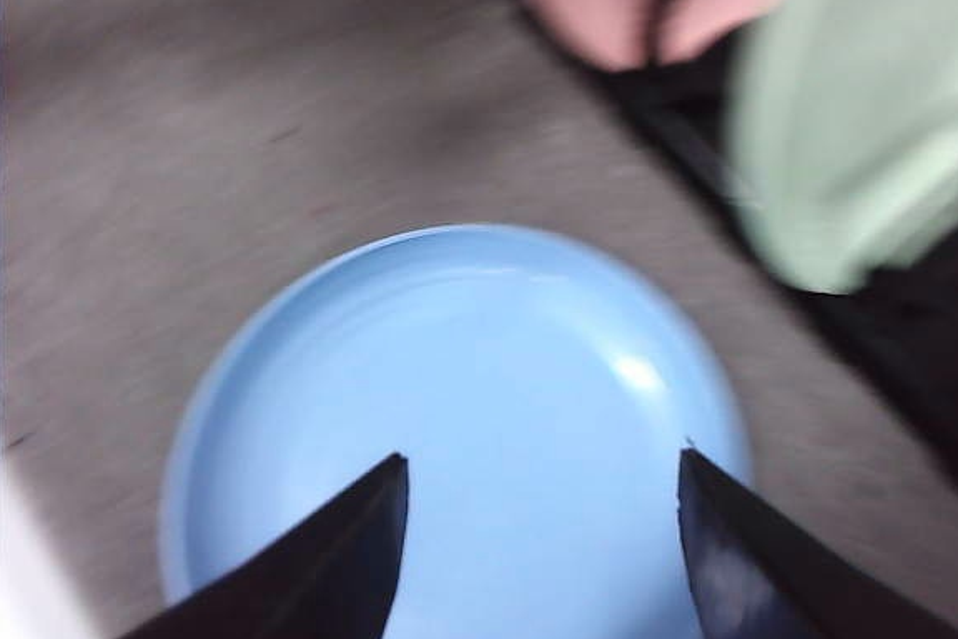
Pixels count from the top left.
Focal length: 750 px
Depth to the blue plate near (481, 401), please.
A) 646mm B) 297mm
=> B
What lateral correction lines the TCP up with the blue plate near (481, 401)?
A) right 25mm B) left 25mm
=> B
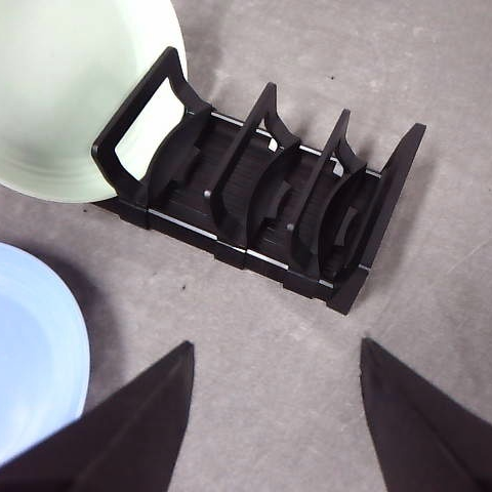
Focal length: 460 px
Depth to the green plate near (43, 92), please.
A) 598mm B) 320mm C) 1118mm
=> B
What lateral correction lines the TCP up with the green plate near (43, 92)?
A) right 160mm B) left 160mm
=> B
